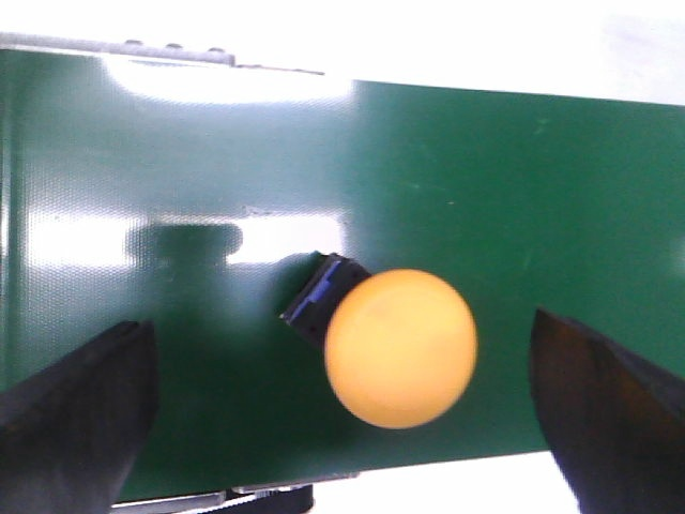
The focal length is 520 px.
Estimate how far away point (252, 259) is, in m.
0.19
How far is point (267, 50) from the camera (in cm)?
25.7
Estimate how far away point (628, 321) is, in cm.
22.7
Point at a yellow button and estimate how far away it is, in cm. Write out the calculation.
Location: (400, 346)
Edges: (324, 349), (477, 349)
Size in the image = 477 - 324 = 153 px
Physical size ≈ 4.3 cm
Depth = focal length × physical size / size in the image = 520 × 4.3 / 153 = 14.6 cm
